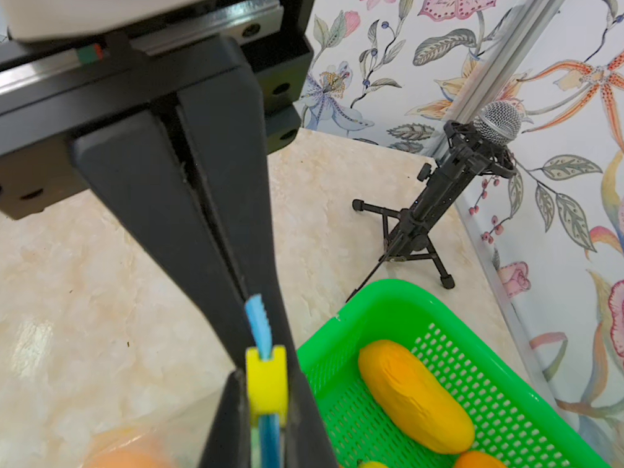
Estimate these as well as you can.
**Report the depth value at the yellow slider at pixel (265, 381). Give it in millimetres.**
The depth is 94 millimetres.

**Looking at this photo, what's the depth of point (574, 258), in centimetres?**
About 58.5 centimetres.

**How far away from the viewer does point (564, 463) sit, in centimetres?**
The depth is 41.9 centimetres.

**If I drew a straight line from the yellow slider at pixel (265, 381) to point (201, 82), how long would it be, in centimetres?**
roughly 6.4 centimetres

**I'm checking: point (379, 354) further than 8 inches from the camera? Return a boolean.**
True

